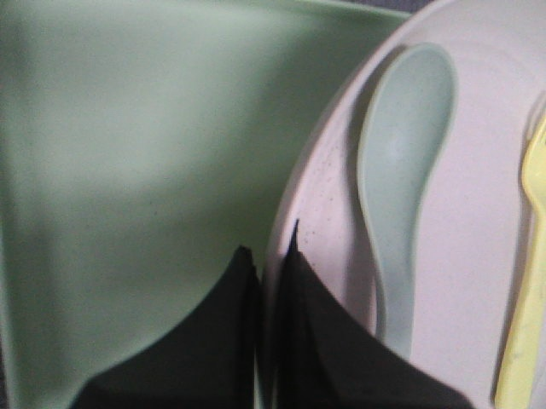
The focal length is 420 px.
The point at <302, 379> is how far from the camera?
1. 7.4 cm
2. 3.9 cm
1. 7.4 cm
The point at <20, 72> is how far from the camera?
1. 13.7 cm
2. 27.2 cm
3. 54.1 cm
1. 13.7 cm
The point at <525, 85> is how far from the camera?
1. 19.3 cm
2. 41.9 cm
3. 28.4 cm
1. 19.3 cm
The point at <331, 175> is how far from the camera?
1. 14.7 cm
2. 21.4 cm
1. 14.7 cm
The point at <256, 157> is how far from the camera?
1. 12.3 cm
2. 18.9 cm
2. 18.9 cm
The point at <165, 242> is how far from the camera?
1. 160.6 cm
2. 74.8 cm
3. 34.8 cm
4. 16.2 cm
4. 16.2 cm
